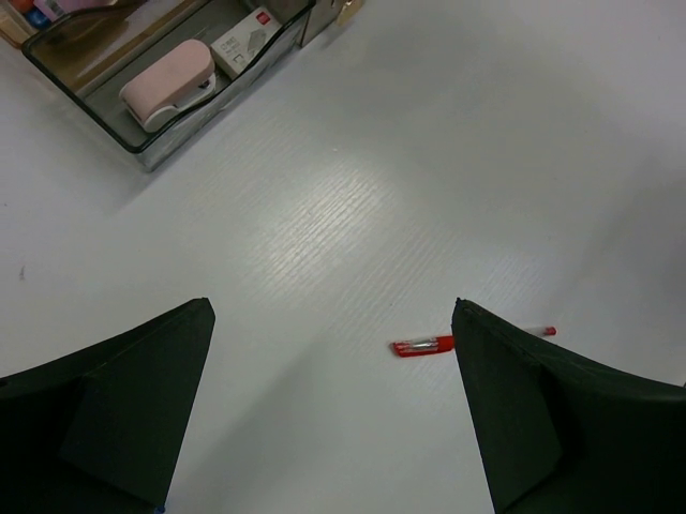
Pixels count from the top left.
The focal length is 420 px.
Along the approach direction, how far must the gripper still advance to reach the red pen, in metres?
roughly 0.08 m
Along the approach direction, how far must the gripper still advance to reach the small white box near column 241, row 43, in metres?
roughly 0.24 m
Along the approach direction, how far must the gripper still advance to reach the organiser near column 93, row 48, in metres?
roughly 0.22 m
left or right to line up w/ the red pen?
right
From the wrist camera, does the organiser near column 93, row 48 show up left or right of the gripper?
left
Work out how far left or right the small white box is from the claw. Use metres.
left by 0.07 m
